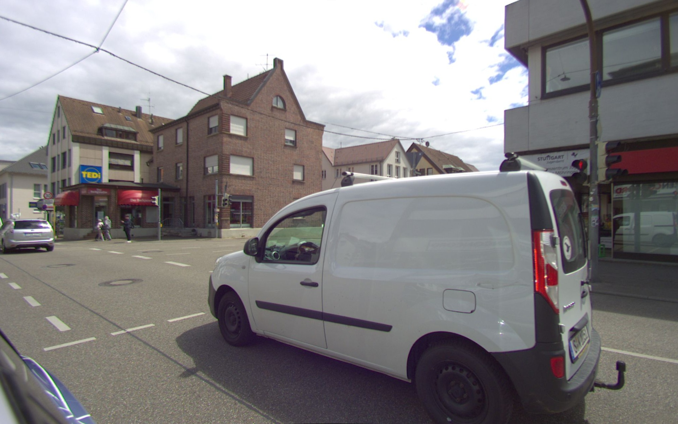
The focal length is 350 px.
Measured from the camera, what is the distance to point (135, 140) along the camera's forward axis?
42550mm

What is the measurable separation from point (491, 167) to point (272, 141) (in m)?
27.8

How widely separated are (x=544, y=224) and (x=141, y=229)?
3093 centimetres

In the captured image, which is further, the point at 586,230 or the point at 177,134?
the point at 177,134

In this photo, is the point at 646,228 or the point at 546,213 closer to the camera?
the point at 646,228

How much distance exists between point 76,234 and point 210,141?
40.2 ft

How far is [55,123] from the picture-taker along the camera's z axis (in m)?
43.4

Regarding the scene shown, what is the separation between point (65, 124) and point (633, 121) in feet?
163

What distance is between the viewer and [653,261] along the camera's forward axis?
67.5 inches

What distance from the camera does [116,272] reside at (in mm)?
9601

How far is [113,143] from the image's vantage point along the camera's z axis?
4014cm

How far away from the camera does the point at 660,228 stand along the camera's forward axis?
1717 millimetres

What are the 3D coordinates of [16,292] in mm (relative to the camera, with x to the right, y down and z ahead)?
(-6367, 1590, 7069)

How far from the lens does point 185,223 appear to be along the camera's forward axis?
28986 millimetres

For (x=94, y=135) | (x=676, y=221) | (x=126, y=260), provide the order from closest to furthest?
(x=676, y=221), (x=126, y=260), (x=94, y=135)

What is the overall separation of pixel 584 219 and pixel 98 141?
46.8 meters

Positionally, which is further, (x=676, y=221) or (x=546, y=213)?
(x=546, y=213)

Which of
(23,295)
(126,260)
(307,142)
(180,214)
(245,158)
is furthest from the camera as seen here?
(307,142)

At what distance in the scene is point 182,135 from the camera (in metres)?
29.8

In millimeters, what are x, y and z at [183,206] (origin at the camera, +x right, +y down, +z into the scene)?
(-13019, -368, 30494)

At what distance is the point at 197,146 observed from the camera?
2814cm

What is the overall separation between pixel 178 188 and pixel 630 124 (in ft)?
97.3

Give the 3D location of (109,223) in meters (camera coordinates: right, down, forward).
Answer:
(-15.83, 0.88, 24.90)
